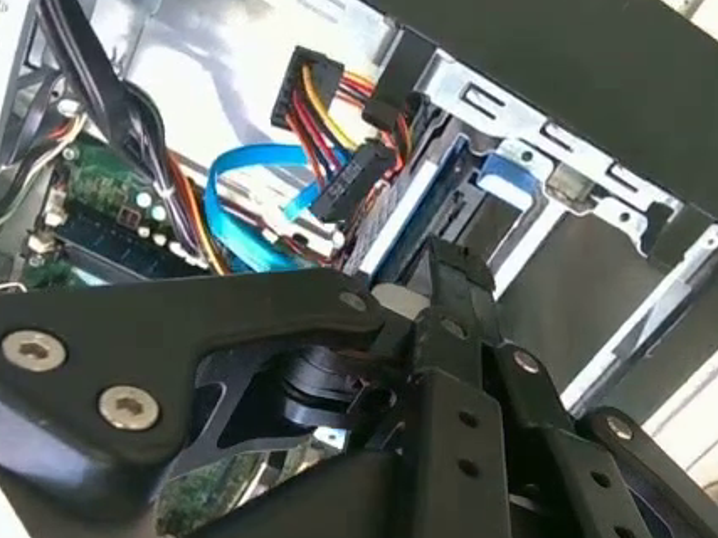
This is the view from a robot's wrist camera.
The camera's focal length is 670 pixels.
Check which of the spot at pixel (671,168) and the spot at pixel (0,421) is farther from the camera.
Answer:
spot at pixel (671,168)
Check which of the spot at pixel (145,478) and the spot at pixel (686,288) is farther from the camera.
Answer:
spot at pixel (686,288)
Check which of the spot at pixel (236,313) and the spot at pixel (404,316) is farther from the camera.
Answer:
spot at pixel (404,316)
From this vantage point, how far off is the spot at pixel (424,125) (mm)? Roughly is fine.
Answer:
239
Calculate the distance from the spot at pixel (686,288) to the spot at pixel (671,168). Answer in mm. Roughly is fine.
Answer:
40
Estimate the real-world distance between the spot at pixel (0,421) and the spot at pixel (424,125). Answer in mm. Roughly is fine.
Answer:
192
